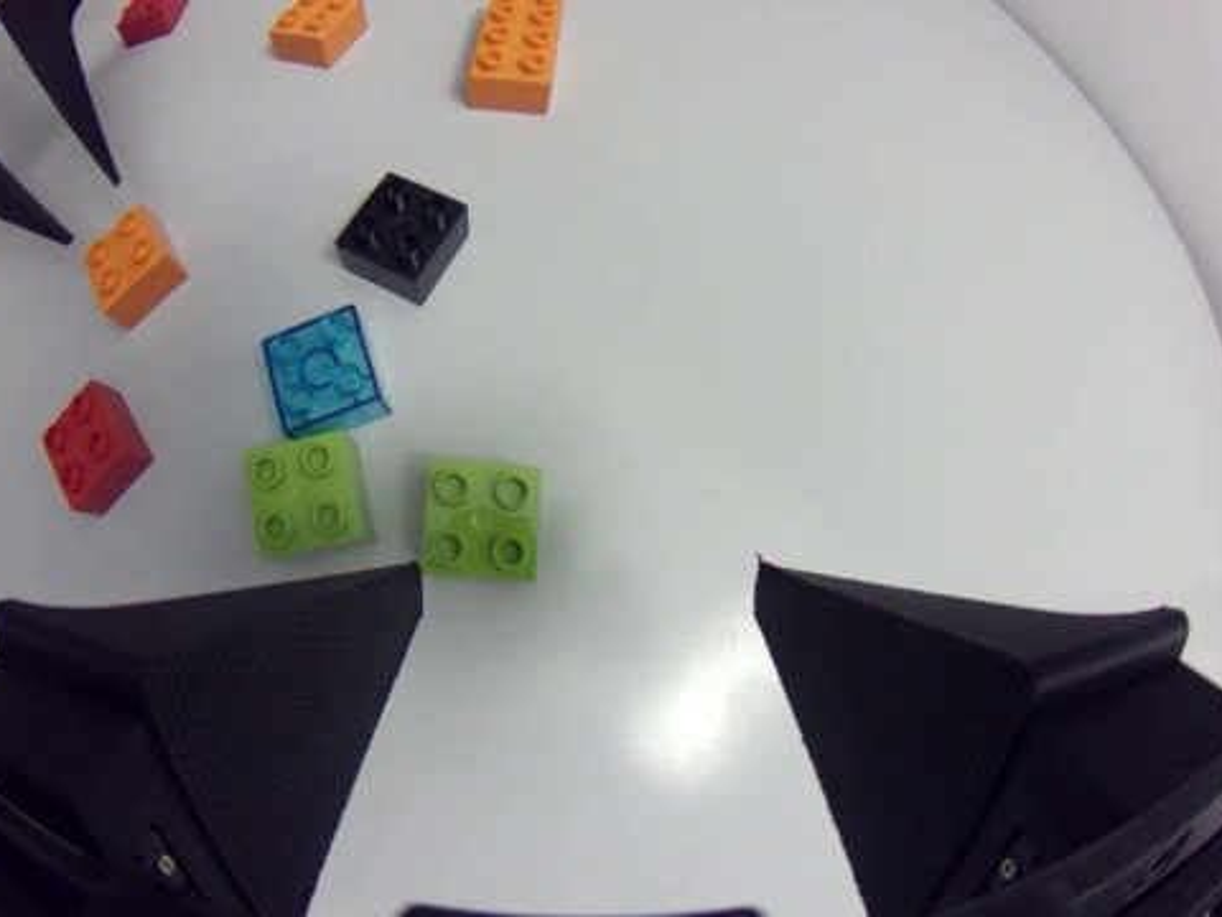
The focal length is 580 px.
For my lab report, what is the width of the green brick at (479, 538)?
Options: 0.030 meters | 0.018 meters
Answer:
0.030 meters
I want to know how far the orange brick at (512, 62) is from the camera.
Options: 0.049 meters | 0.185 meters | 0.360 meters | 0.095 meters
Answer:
0.185 meters
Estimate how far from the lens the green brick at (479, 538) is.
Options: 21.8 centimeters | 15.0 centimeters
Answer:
15.0 centimeters
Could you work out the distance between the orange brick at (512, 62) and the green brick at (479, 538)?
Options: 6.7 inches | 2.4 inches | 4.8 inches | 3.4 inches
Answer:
6.7 inches
